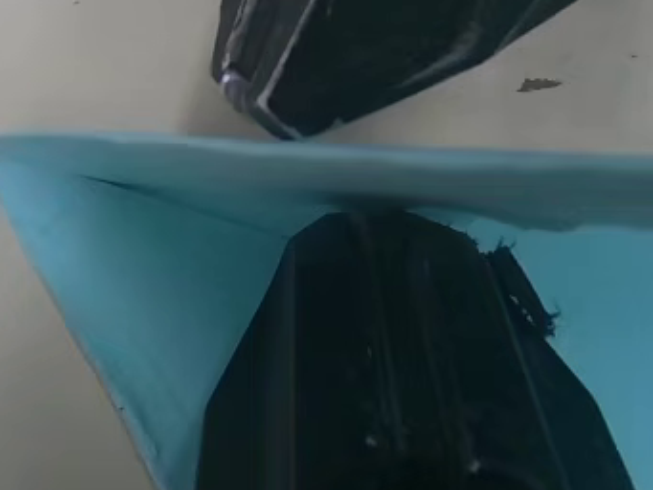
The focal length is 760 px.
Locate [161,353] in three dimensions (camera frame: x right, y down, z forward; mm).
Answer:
(-19, 12, 89)

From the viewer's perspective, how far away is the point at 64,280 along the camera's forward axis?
9.1 centimetres

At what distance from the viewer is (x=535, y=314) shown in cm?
8.0

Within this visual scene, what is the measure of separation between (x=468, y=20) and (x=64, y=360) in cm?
6.0

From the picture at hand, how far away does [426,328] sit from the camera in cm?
6.6

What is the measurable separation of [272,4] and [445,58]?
0.019m

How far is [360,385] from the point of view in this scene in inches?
2.43

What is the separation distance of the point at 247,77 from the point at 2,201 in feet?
0.126

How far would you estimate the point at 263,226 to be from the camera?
0.302ft

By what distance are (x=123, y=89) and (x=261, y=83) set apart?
35mm

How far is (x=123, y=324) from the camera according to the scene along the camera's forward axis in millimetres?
90

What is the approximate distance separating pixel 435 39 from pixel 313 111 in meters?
0.014

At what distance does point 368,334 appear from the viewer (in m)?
0.065

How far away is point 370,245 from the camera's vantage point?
72 millimetres

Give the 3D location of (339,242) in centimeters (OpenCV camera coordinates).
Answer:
(0.1, 0.0, 7.2)

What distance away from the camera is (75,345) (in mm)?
90

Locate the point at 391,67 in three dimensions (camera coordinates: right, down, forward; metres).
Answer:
(0.007, -0.018, 0.075)
